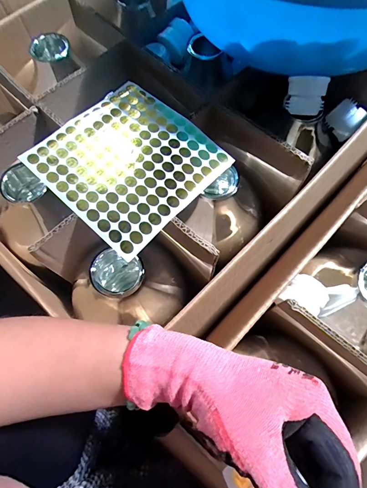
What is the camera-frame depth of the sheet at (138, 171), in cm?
34.4
